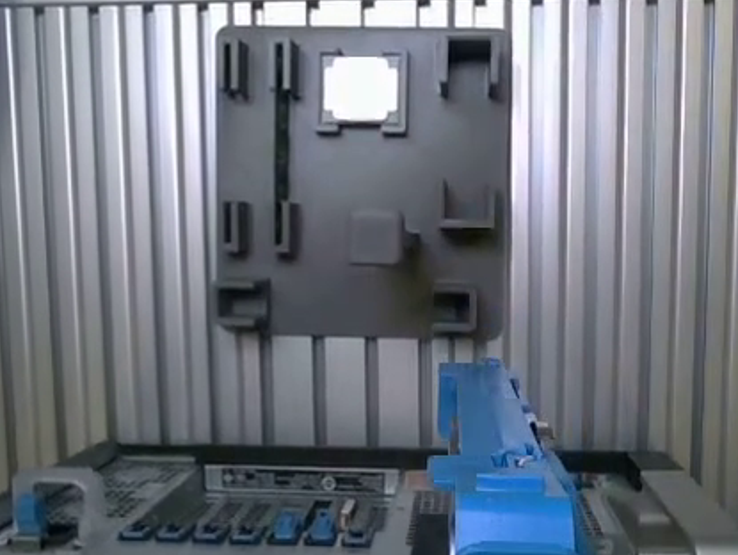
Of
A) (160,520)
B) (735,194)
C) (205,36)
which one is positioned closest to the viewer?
(160,520)

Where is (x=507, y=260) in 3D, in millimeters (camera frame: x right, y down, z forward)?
(100, -12, 500)

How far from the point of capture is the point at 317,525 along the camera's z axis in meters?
0.385

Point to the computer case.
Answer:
(223,500)

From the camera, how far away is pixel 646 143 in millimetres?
489

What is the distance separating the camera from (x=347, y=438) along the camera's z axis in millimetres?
513

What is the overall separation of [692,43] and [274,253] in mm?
330

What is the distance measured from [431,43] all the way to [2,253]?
1.132 ft

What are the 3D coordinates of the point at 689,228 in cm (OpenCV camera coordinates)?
(22.8, -3.5, 48.5)

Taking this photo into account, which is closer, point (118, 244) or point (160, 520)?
point (160, 520)

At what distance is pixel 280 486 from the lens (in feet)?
1.646

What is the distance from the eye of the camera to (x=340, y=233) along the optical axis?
1.663ft

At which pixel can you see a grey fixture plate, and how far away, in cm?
(363,258), 36.7 cm

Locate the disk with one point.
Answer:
[497,474]

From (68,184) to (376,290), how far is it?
0.774ft

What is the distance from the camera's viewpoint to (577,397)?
0.494 metres

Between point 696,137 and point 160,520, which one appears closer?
point 160,520

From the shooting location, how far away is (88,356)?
533 millimetres

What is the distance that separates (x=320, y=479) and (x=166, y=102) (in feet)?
0.955

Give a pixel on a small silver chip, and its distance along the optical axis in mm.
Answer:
[363, 88], 493 mm

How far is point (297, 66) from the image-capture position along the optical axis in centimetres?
50.8
